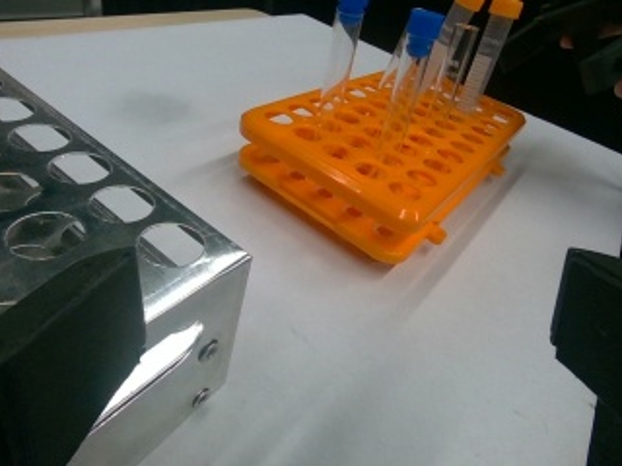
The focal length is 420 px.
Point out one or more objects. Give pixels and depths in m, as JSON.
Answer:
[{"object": "orange rack", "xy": [383, 166], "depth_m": 0.240}]

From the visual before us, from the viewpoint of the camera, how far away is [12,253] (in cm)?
10.6

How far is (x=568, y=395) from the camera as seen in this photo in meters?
0.21

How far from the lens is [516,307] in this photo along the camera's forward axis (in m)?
0.25

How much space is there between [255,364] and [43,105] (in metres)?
0.14

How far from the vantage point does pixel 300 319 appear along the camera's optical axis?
0.21m

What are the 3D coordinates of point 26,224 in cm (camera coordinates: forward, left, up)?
(11.5, 7.8, 0.2)

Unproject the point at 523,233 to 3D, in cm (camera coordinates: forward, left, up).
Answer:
(31.4, -15.8, -0.1)

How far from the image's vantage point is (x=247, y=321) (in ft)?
0.65

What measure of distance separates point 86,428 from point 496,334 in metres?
0.21

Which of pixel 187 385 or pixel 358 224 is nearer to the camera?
pixel 187 385

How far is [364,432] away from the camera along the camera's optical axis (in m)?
0.17

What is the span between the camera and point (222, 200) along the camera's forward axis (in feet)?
0.85

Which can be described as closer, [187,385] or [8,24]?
[187,385]

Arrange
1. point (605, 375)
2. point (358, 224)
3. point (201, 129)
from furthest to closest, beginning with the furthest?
point (201, 129)
point (358, 224)
point (605, 375)

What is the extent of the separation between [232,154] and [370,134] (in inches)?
3.90

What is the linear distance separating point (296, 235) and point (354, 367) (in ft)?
0.29

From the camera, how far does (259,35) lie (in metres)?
0.52
